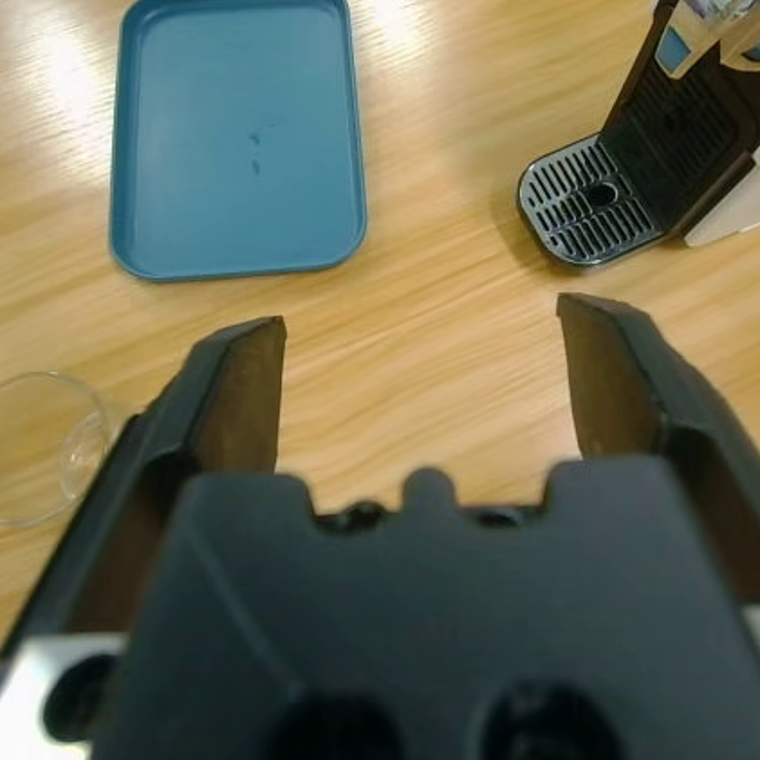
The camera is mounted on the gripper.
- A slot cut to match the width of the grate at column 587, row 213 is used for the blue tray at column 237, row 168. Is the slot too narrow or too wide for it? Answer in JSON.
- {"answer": "too narrow"}
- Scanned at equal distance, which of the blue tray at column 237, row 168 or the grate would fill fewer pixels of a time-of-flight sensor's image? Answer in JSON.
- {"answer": "the grate"}
